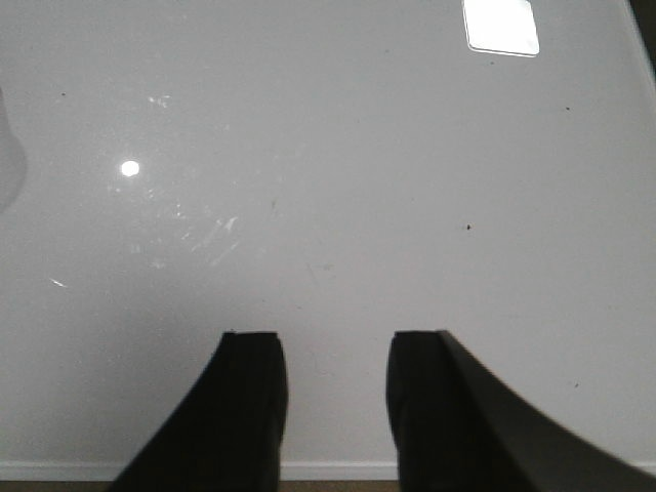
Q1. Tell me if point 220,160 is nearer to the camera than 70 centimetres. (yes/no)
A1. Yes

Q2. Where along the depth axis is point 605,251, counting from the camera? Write numbers in words.
A2. Forty centimetres

Q3. Which lies at the greater depth: point 328,75 or point 171,342?
A3. Point 328,75

Q4. From where this photo was taken, how far away is point 557,159? Write numbers in words.
A4. Forty-three centimetres

